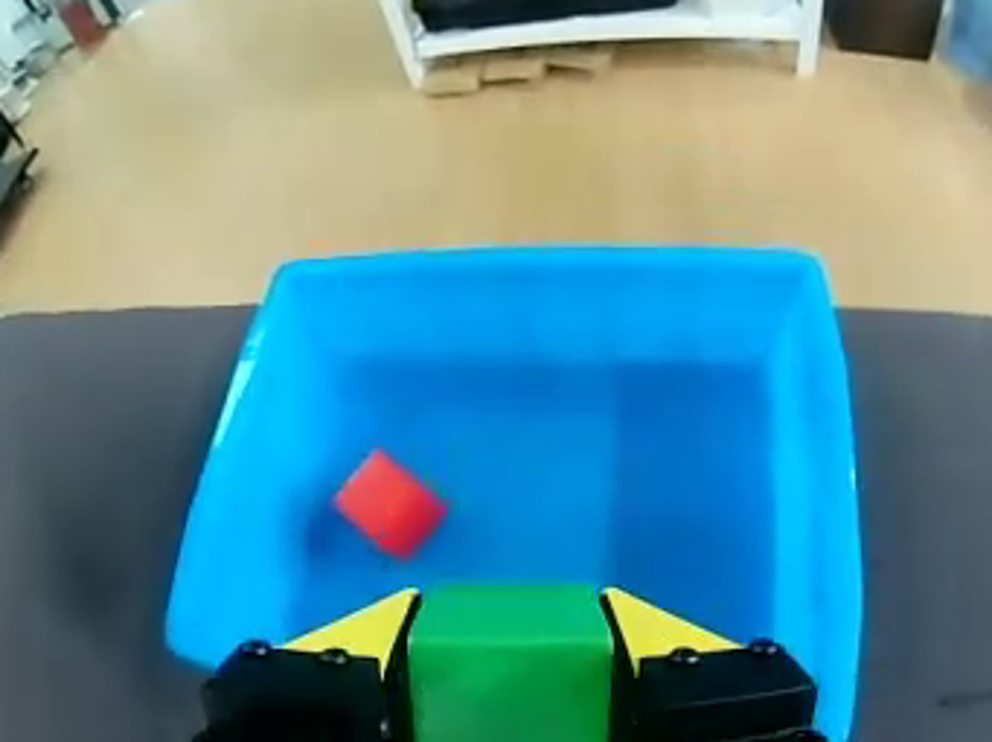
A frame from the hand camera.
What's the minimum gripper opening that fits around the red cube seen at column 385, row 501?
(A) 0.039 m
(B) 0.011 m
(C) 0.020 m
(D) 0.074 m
(A) 0.039 m
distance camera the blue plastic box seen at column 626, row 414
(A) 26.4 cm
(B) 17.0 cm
(A) 26.4 cm
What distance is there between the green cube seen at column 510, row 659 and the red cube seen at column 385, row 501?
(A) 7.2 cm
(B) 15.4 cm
(B) 15.4 cm
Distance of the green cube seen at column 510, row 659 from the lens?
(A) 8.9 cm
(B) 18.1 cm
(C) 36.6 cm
(A) 8.9 cm
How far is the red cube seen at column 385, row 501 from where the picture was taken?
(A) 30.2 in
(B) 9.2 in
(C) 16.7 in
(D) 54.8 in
(B) 9.2 in
